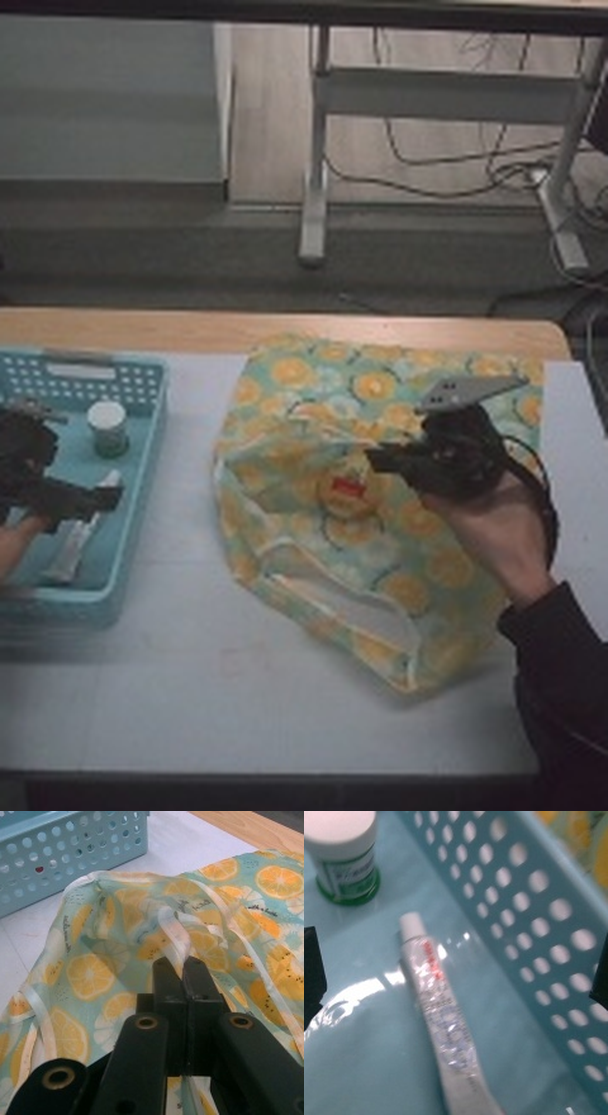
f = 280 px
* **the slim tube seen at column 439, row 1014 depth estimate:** 13.9 centimeters
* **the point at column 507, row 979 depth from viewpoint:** 17.1 centimeters
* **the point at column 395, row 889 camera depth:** 17.9 centimeters
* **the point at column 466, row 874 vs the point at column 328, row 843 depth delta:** 3.8 centimeters
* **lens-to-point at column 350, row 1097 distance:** 13.7 centimeters
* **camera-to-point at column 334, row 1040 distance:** 14.3 centimeters
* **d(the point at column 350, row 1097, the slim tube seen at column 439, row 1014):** 6.2 centimeters
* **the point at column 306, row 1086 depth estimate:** 13.5 centimeters
